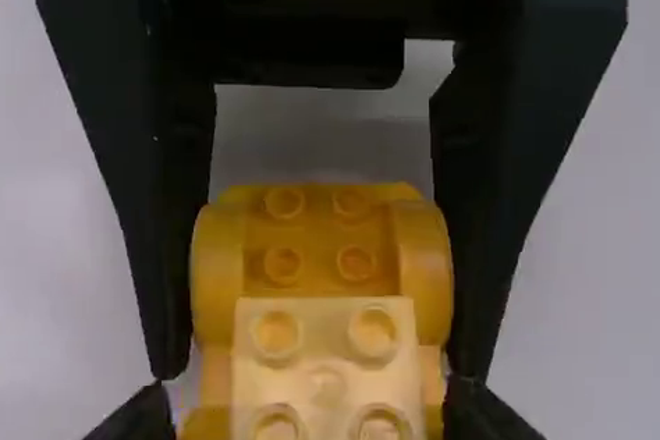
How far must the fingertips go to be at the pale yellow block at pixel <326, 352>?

0.4 in.

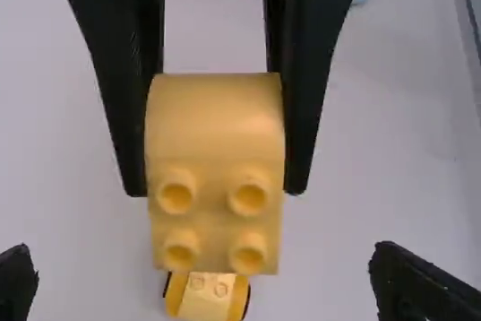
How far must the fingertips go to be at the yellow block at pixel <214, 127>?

1.6 in.

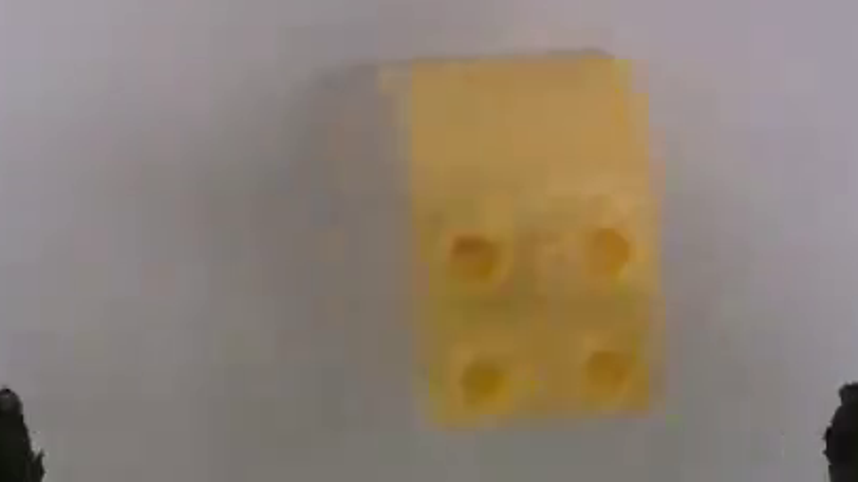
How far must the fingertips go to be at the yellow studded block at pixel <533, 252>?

1.1 in.

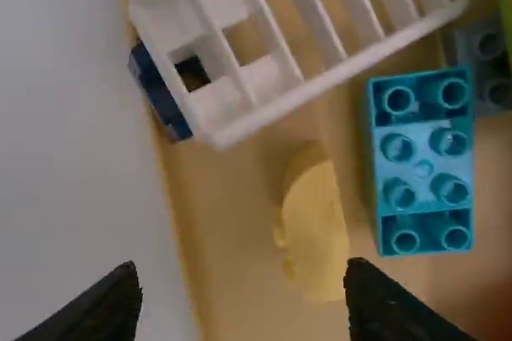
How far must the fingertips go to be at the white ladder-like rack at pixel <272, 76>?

2.2 in.

